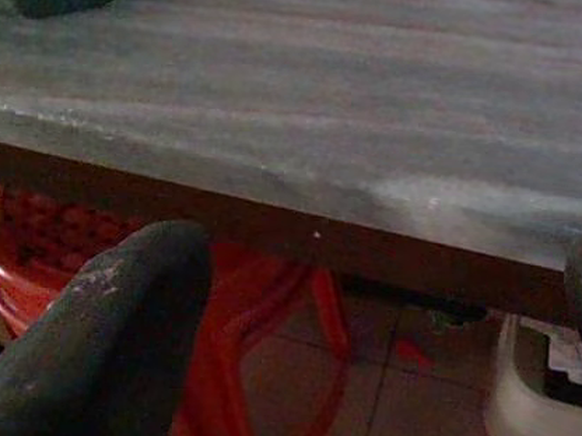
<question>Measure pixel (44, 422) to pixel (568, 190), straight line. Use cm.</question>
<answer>12.1</answer>
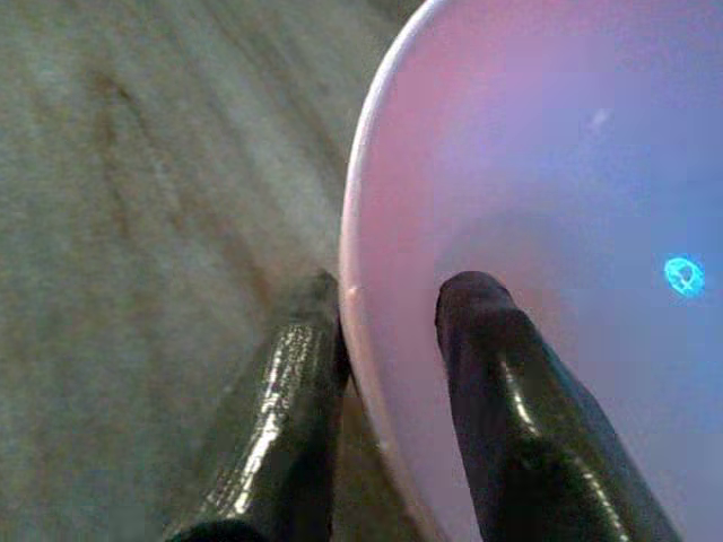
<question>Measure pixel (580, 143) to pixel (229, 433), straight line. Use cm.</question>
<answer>13.2</answer>
